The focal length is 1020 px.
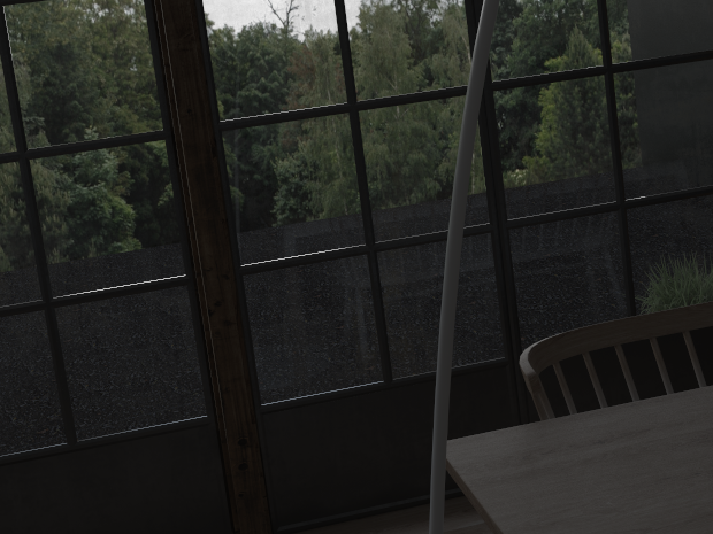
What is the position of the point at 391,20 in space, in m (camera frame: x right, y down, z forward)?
(0.10, -0.73, 2.96)

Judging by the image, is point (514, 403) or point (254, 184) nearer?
point (254, 184)

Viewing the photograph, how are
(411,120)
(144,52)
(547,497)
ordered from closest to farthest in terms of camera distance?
(547,497), (144,52), (411,120)

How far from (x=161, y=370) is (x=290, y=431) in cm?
44

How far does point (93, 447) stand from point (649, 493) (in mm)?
1905

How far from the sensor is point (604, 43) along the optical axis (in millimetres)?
3101

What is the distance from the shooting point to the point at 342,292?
309cm

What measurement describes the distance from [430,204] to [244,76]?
0.69 m

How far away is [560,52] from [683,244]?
2.47ft

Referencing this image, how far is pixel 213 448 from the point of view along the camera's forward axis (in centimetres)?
310

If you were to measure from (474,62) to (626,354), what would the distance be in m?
2.24

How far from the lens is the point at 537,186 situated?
10.3 ft

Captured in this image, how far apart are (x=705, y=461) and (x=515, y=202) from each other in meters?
1.59

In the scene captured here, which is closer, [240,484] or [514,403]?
[240,484]

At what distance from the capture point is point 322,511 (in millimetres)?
3220

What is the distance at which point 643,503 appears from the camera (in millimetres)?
1541

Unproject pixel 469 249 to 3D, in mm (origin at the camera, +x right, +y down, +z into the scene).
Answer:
(350, -55, 3148)

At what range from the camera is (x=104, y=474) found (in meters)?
3.06

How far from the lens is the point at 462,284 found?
317 centimetres

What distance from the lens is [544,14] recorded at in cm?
305

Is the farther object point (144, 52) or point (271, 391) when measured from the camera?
point (271, 391)

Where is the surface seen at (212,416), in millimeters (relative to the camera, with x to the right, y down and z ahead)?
(-428, 442, 3082)

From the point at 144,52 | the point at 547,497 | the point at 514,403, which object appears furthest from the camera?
the point at 514,403
